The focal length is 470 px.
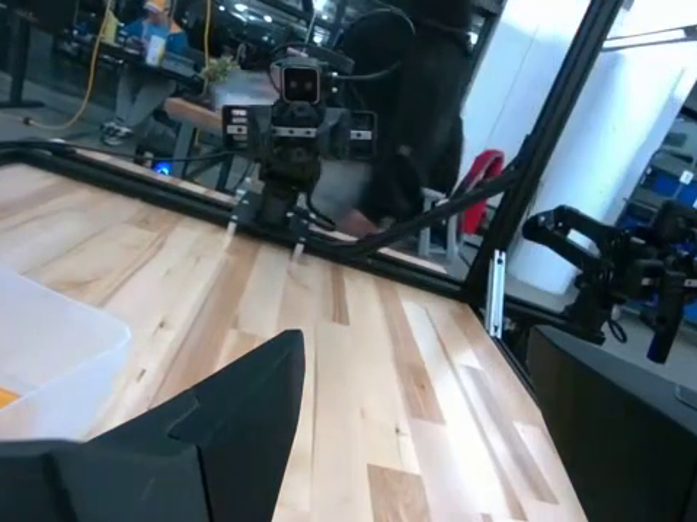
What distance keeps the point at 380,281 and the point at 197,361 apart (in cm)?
40.8

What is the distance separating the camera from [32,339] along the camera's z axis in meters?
0.316

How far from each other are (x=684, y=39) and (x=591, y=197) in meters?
1.434

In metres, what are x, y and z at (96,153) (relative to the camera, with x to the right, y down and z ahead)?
(-0.450, -0.193, 0.866)

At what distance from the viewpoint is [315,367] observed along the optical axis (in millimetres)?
464

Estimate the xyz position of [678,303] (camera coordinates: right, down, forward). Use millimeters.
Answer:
(502, 64, 686)

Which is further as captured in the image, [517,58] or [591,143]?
[591,143]

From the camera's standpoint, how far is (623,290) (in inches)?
30.74

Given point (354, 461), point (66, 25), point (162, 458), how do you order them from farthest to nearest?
1. point (66, 25)
2. point (354, 461)
3. point (162, 458)

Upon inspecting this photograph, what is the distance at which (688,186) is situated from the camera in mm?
4619

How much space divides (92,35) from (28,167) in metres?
4.120

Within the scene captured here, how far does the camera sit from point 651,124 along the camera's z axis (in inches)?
161.86

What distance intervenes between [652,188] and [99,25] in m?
5.408

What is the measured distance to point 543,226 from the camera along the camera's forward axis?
2.711ft

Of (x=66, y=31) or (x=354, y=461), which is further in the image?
(x=66, y=31)

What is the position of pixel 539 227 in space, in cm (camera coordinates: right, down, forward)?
(34.3, -6.0, 82.9)

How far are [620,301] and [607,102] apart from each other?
4.200 meters

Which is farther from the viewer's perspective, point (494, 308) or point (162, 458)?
point (494, 308)

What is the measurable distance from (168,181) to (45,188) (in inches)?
9.46

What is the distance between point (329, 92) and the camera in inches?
23.47

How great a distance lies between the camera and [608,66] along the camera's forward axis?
419.3cm

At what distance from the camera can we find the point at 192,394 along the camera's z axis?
2.90 inches

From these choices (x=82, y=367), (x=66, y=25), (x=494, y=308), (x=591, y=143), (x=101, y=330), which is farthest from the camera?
(x=591, y=143)
